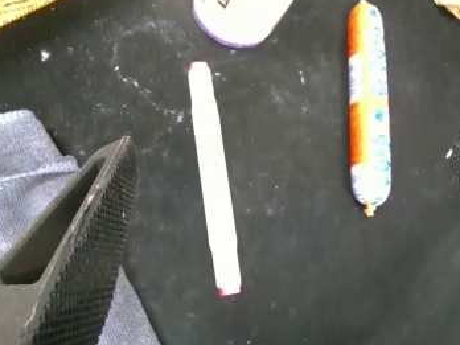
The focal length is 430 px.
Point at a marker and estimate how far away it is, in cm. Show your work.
Pixel: (213, 177)
Opposite edges: (198, 63), (230, 295)
Span in pixels = √((230 - 198)² + (295 - 63)²) = 234 px
Physical span ≈ 15.5 cm
Distance = focal length · physical span / span in pixels = 430 · 15.5 / 234 = 28.5 cm
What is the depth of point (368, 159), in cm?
30.0
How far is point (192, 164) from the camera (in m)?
0.28
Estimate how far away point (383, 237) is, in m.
0.31
